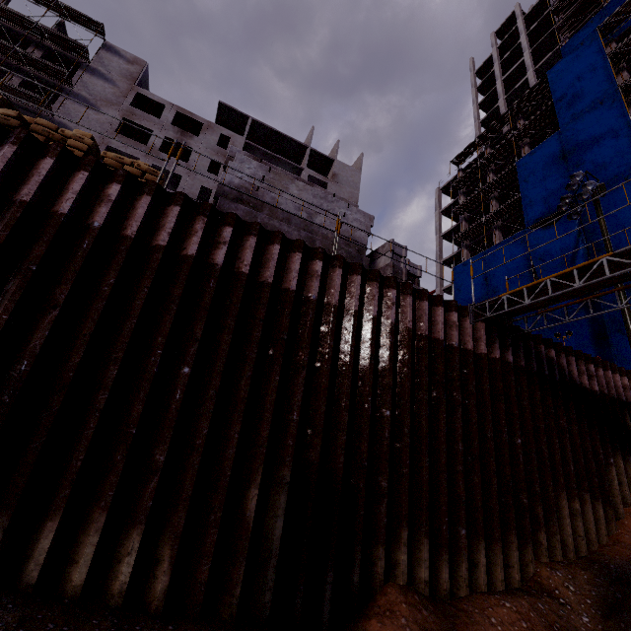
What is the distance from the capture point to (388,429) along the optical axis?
639cm

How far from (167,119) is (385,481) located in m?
40.7

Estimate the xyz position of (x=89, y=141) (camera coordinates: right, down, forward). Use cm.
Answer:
(-471, -363, 657)

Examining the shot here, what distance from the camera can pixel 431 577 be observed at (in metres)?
5.97

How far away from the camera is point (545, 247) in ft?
82.5

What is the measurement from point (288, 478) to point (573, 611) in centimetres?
607

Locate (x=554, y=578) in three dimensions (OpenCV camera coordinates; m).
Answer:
(5.00, 5.50, 6.60)

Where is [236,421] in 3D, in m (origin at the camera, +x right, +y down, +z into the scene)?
(-1.31, 1.75, 5.21)

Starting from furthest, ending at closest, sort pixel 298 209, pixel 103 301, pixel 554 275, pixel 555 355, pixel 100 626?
1. pixel 555 355
2. pixel 298 209
3. pixel 554 275
4. pixel 103 301
5. pixel 100 626

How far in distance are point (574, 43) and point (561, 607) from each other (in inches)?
1937

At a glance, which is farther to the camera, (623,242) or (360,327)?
(623,242)

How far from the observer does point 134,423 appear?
461 centimetres

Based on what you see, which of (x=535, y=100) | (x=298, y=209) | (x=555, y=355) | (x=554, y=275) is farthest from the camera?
(x=535, y=100)

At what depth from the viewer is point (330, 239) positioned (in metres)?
8.18

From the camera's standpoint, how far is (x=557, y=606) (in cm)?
602

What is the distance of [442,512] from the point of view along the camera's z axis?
635cm

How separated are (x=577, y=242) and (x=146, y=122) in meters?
40.7

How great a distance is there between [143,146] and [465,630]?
1570 inches

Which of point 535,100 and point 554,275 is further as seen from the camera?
point 535,100

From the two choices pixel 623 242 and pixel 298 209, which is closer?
pixel 298 209

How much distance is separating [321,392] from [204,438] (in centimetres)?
219

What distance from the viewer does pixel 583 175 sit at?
654 inches

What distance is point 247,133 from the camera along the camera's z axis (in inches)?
1622
